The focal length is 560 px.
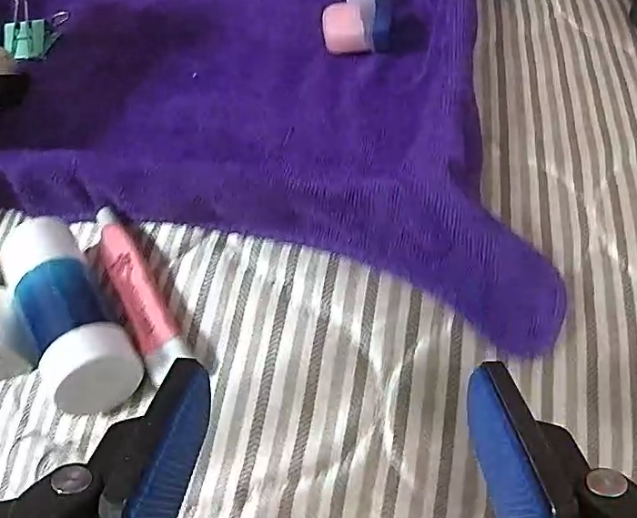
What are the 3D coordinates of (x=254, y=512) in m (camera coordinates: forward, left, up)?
(0.167, 0.021, -0.082)

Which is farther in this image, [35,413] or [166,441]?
[35,413]

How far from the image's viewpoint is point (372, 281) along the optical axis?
20.3 centimetres

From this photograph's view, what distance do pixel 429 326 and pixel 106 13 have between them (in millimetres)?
298

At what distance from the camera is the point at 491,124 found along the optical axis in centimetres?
23.7

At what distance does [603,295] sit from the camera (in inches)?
7.30

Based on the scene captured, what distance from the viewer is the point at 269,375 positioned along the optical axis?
0.629 feet

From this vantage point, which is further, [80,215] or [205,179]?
[80,215]

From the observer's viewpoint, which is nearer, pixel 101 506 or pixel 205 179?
pixel 101 506

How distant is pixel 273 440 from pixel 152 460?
0.340 feet

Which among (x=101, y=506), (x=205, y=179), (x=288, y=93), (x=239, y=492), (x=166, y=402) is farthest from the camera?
(x=288, y=93)

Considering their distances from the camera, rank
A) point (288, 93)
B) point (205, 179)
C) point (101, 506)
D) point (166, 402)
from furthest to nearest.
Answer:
point (288, 93) > point (205, 179) > point (166, 402) > point (101, 506)

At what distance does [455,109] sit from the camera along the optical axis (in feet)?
0.64

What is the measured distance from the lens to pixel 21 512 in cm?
6.6

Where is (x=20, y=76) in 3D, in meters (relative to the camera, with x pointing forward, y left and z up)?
(0.282, 0.176, 0.104)

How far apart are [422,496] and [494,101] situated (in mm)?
176

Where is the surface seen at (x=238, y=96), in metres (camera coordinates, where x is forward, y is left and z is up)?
(0.263, 0.039, 0.078)

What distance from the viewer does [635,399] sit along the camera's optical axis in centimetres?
16.4

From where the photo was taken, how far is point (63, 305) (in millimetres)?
181

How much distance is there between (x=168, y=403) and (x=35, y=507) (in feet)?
0.11

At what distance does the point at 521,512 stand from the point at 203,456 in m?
0.13

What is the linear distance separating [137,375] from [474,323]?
0.12 meters

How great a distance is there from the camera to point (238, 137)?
24.8 centimetres
